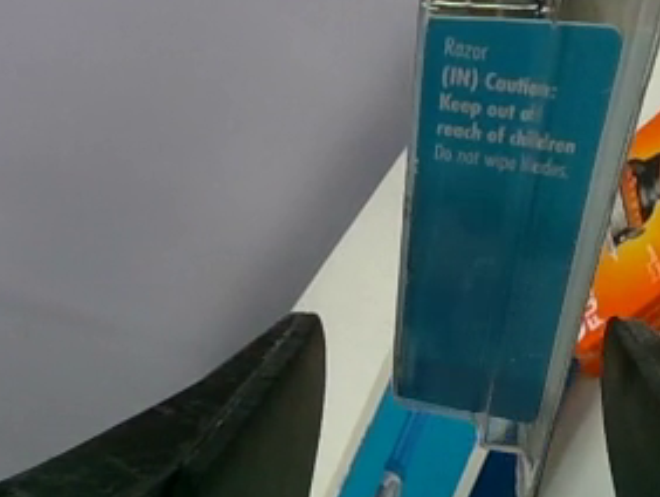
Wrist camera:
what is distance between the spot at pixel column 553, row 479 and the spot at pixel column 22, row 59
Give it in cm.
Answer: roughly 43.7 cm
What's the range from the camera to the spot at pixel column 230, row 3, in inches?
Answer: About 26.3 in.
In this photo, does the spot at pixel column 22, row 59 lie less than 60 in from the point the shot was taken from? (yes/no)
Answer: Yes.
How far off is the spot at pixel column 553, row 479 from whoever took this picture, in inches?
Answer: I'd say 18.8 in.
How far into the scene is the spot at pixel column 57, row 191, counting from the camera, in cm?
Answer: Depth: 69.0 cm.
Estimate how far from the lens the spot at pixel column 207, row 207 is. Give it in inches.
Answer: The depth is 28.9 in.
